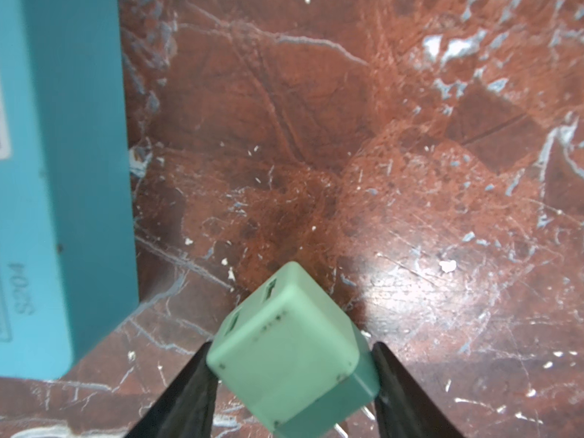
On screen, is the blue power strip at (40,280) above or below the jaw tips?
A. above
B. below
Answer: A. above
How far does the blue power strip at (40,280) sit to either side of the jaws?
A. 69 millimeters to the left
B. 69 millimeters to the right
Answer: A. 69 millimeters to the left
